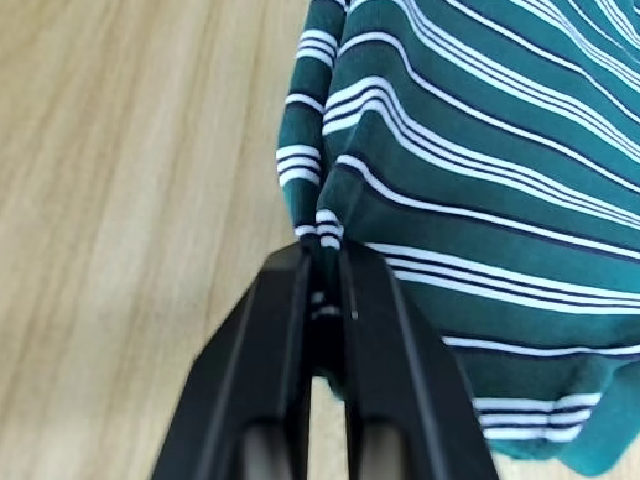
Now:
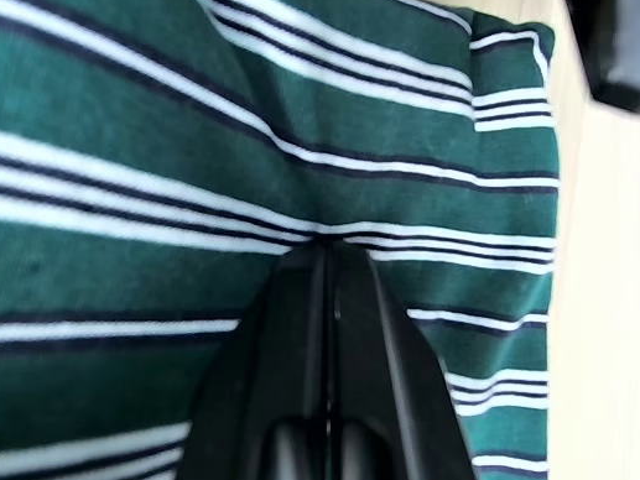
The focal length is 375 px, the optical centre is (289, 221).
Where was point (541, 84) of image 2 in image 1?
out of view
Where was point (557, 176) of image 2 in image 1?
out of view
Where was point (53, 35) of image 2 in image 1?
[521, 98]
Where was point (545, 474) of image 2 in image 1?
out of view
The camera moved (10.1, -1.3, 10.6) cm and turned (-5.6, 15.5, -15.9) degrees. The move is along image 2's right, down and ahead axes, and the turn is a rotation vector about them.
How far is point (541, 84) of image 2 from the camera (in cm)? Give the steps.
In image 1: out of view, so can't triangulate
Depth by eye ≈ 11.4 cm
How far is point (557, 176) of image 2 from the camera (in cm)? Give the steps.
In image 1: out of view, so can't triangulate
Depth by eye ≈ 11.2 cm
